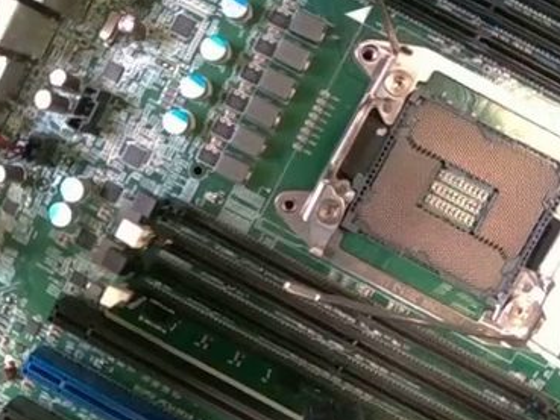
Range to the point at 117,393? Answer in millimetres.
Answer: 205
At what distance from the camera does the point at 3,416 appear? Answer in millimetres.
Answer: 203
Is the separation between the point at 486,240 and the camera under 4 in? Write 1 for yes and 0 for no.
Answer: 0
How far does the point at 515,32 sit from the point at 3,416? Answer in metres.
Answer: 0.211
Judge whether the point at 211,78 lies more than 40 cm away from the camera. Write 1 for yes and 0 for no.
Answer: 0
